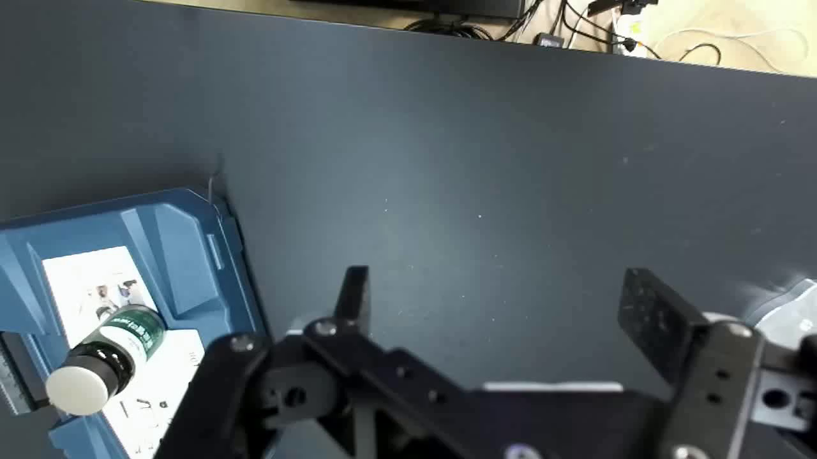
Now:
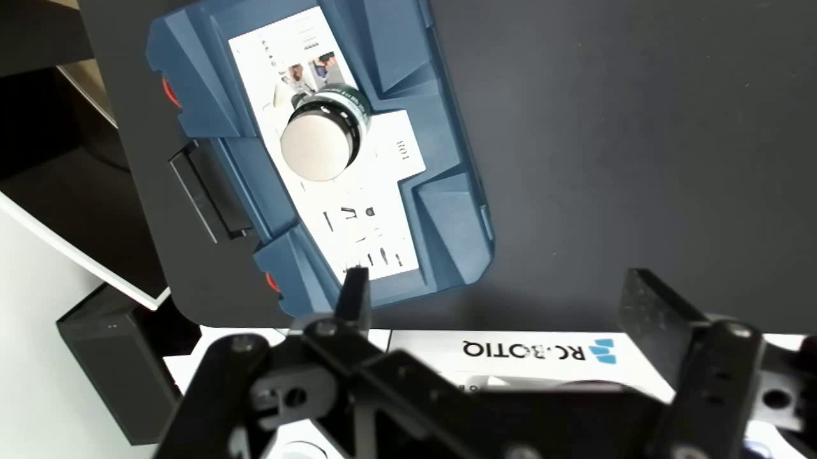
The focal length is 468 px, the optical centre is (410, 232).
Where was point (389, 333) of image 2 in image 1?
out of view
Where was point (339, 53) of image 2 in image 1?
[141, 281]
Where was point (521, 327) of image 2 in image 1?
out of view
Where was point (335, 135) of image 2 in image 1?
[94, 385]
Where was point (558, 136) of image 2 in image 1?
hidden
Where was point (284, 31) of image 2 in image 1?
[93, 260]
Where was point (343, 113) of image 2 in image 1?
[115, 355]
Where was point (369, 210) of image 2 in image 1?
[162, 403]
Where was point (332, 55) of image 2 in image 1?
[134, 282]
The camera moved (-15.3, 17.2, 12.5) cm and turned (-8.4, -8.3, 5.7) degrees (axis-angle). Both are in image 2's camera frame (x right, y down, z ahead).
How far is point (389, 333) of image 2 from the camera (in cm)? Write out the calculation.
Match in image 1: out of view, so can't triangulate
Depth by eye ~ 69.5 cm
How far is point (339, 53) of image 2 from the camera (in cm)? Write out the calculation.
Match in image 1: (141, 281)
Lens distortion: small
Without the rotation = (141, 281) rotated by (8.4, 8.3, -5.7) degrees = (229, 233)
Shift in y = 233 - 53 = 180 px
Pixels from centre = 233 - 232 = 1 px
Depth = (focal length * move down - pixels from centre * move ahead) / shift = (468 * 17.2 - 1 * 12.5) / 180 = (8049.6 - 12.5) / 180 = 8037.1 / 180 = 44.7 cm
